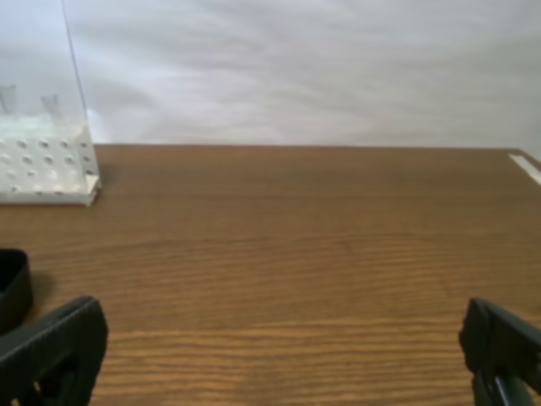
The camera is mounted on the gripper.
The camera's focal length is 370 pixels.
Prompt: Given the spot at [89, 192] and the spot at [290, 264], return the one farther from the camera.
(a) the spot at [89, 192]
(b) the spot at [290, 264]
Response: a

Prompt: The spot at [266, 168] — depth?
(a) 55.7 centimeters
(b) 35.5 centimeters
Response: a

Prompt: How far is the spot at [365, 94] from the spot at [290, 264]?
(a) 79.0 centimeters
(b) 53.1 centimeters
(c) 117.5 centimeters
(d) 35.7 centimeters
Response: d

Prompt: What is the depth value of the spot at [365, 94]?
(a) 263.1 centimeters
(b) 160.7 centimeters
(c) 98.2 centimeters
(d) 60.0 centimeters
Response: d

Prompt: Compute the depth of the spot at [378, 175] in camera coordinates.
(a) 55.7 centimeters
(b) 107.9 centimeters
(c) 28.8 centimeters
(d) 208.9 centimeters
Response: a

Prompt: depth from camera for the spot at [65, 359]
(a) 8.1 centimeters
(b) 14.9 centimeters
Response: a

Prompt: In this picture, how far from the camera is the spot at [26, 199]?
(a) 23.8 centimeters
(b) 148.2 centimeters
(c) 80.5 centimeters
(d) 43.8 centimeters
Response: d

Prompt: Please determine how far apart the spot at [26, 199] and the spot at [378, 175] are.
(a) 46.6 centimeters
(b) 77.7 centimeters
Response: a

